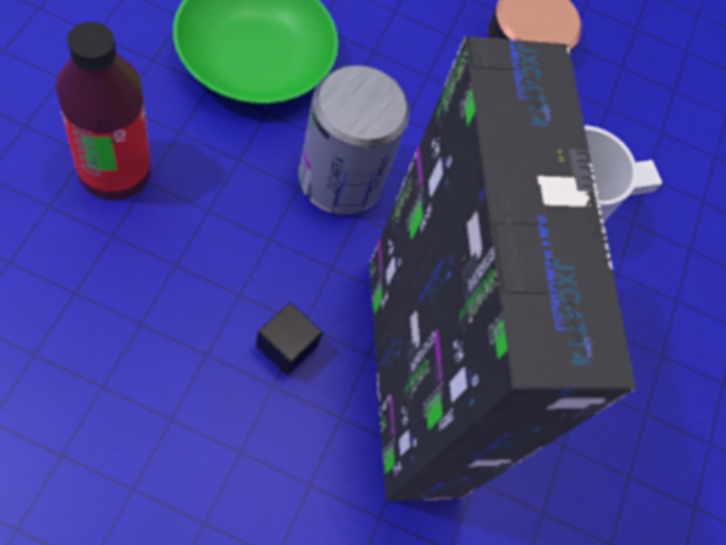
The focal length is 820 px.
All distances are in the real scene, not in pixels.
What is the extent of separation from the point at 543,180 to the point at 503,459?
0.583ft

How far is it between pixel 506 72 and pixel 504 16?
14.95 inches

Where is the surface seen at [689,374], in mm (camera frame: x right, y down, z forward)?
(275, 86, 695)

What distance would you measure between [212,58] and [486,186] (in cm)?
42.1

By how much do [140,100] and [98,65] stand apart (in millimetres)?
50

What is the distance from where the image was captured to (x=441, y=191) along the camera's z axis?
47.8 cm

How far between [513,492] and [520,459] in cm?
14.2

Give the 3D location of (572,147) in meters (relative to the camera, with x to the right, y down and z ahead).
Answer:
(0.106, -0.063, 0.421)

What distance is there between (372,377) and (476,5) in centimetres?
41.0

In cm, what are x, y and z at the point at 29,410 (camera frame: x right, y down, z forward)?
(-24.1, 9.9, 58.6)

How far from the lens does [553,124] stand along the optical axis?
42.6cm

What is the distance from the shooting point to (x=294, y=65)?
756mm

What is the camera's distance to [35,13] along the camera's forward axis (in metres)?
0.735

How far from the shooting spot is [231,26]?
2.500 ft

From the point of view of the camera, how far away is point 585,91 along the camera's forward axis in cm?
80.9

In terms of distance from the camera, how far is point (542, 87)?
0.435m

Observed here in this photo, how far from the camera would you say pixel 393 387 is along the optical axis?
58.5 cm

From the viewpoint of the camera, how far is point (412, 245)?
1.776 feet
